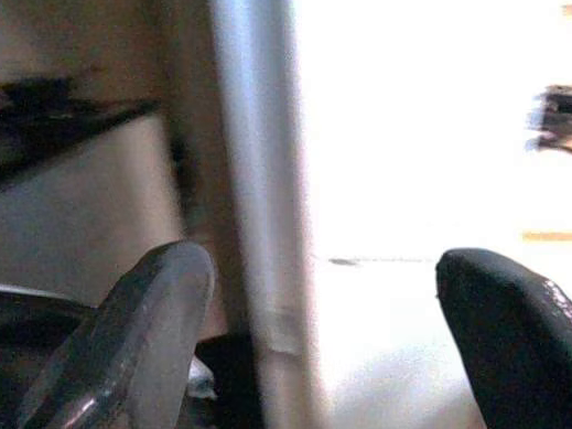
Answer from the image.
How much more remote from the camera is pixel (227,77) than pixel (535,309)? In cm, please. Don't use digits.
Twenty-five centimetres
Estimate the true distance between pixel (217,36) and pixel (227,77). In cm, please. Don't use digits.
Three centimetres
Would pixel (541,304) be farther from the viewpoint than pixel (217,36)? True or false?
False
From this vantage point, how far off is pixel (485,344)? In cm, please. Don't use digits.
Eight centimetres
